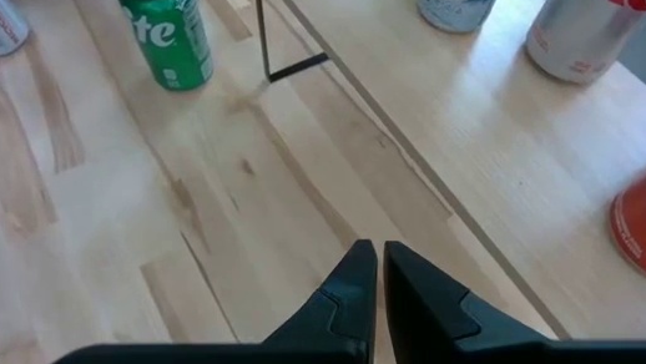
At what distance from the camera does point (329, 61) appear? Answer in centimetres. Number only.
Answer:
48.8
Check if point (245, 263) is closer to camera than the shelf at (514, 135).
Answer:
No
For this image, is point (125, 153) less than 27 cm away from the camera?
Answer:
No
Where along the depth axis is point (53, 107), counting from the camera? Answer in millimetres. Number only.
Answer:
443
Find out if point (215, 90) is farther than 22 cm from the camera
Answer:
Yes
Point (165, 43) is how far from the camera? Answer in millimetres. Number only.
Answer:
390
